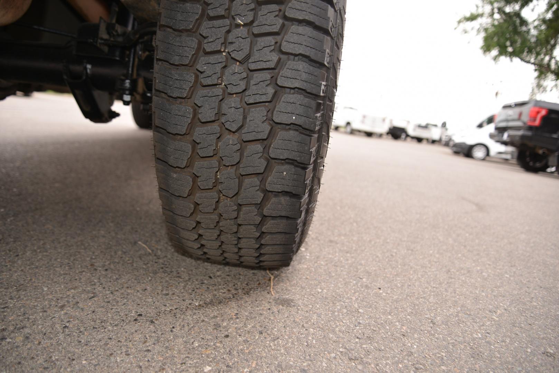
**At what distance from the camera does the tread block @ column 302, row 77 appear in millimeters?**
493 mm.

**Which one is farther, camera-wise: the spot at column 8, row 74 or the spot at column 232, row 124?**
The spot at column 8, row 74.

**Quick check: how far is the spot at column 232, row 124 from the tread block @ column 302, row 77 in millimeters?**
102 mm.

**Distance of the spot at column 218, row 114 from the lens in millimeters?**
500 mm.

